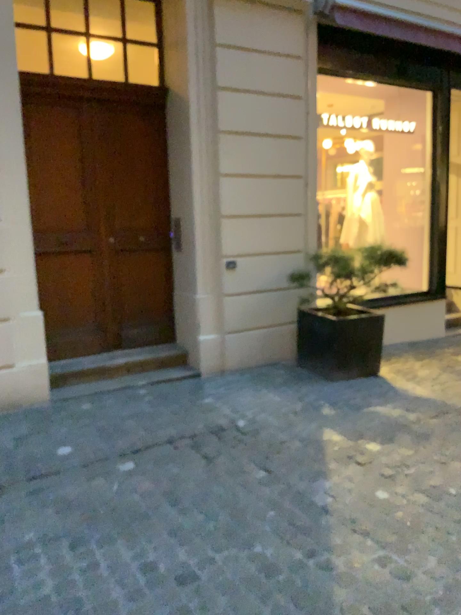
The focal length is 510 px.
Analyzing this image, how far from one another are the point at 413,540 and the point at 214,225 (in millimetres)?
3320

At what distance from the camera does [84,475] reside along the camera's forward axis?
297 cm

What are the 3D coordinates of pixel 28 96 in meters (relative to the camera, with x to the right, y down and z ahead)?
(-1.72, -1.75, 4.41)

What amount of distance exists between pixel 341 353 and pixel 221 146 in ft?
7.33

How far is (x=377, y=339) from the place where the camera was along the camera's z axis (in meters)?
4.95

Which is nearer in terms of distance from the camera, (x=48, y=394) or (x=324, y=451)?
(x=324, y=451)

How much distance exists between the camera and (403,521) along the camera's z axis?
235cm

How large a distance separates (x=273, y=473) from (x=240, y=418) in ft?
3.20

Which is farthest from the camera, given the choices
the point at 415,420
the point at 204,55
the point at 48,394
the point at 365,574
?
the point at 204,55

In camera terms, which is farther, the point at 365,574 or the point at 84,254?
the point at 84,254

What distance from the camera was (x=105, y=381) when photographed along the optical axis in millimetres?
4660

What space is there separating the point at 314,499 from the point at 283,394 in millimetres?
1878

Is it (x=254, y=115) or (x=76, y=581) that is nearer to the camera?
(x=76, y=581)

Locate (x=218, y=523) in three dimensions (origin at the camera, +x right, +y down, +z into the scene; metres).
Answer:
(-0.05, 1.03, 2.37)

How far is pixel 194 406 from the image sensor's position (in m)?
4.12

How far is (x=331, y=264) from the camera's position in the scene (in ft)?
16.1

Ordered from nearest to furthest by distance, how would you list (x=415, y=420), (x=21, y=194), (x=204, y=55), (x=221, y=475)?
(x=221, y=475) → (x=415, y=420) → (x=21, y=194) → (x=204, y=55)

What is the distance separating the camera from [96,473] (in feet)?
9.80

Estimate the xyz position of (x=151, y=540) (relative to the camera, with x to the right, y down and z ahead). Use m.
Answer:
(-0.34, 1.05, 2.26)

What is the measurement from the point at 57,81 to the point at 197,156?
1.35 m

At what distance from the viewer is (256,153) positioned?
4.95 meters

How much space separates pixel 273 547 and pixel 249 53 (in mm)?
4306

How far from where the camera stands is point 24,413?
3.97m
